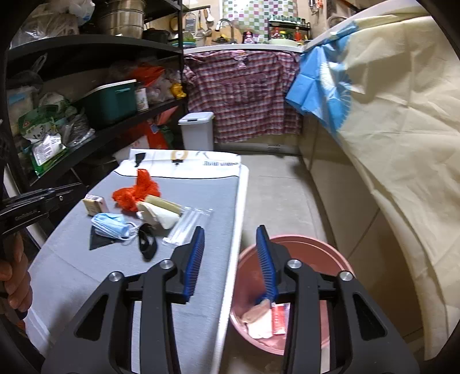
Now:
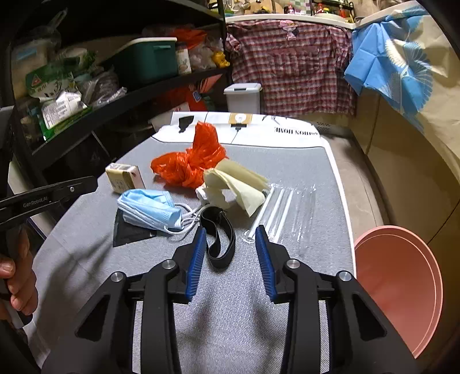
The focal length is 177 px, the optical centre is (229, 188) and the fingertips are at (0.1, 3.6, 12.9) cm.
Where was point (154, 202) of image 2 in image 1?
[113, 221]
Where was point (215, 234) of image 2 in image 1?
[147, 239]
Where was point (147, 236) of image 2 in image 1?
[109, 243]
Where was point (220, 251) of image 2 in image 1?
[146, 248]
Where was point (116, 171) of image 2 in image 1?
[89, 200]
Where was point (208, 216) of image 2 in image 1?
[142, 229]
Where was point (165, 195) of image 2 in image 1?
[120, 217]
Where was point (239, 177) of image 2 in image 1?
[160, 205]
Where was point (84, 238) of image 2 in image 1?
[69, 246]
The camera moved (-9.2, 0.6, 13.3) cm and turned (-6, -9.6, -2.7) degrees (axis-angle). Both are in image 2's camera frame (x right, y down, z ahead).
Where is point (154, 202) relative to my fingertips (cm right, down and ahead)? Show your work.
Match in image 1: (113, 221)
Lens distortion: too large to triangulate
Depth by eye ≈ 21.3 cm
Right of the camera ≈ -9.7 cm
Down from the camera ≈ 1.8 cm
Offset = (right, down, depth) - fingertips = (-9.7, 1.8, 21.3) - (0.1, 3.6, 12.9) = (-9.8, -1.8, 8.4) cm
If I closed now, would that point be between the fingertips? no
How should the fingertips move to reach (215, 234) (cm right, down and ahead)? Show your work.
Match in image 1: (147, 239)
Lens distortion: too large to triangulate
Depth by eye ≈ 18.8 cm
Right of the camera = (x - centre x) × depth / focal length = (215 - 229) × 18.8 / 177 = -1.5 cm
Down from the camera = (y - centre y) × depth / focal length = (234 - 188) × 18.8 / 177 = 4.9 cm
Offset = (right, down, depth) - fingertips = (-1.5, 4.9, 18.8) - (0.1, 3.6, 12.9) = (-1.6, 1.3, 5.9) cm
If I closed now, would that point be between the fingertips? no
